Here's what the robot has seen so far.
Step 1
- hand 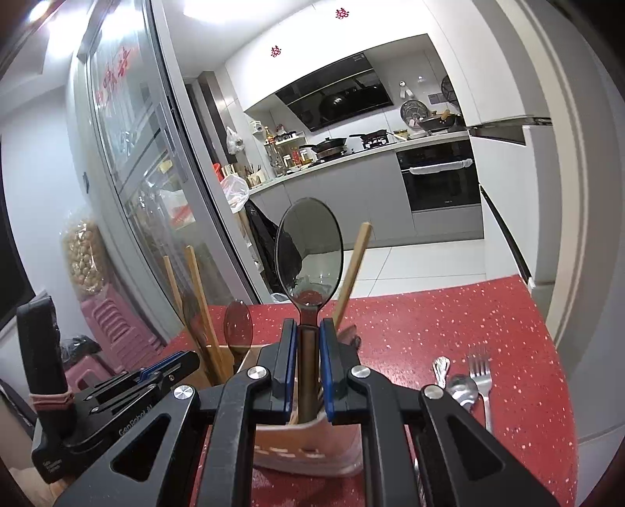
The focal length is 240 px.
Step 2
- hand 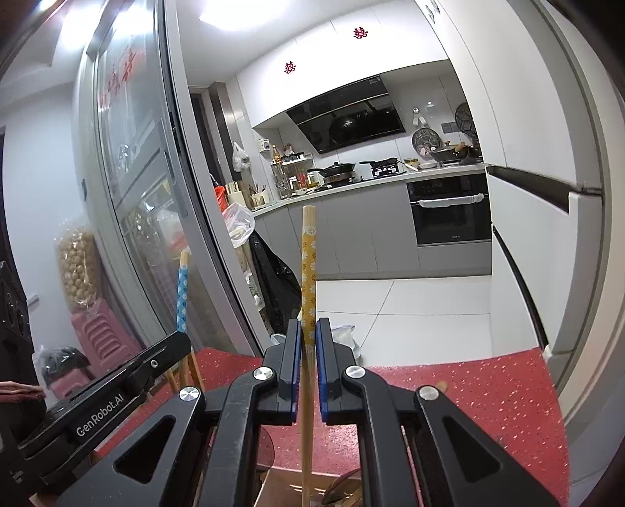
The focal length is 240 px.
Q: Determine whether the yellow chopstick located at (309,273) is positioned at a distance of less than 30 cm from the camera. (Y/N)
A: Y.
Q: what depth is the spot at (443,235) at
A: Approx. 146.7 cm.
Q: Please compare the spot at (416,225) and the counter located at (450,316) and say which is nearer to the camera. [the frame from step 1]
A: The counter located at (450,316).
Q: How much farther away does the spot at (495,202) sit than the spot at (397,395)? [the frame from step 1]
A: Approx. 52.9 cm.
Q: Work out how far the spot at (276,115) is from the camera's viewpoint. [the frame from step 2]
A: Approx. 185.9 cm.
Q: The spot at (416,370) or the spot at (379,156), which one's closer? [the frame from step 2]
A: The spot at (416,370).
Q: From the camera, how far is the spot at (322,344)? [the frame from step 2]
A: Approx. 10.1 cm.
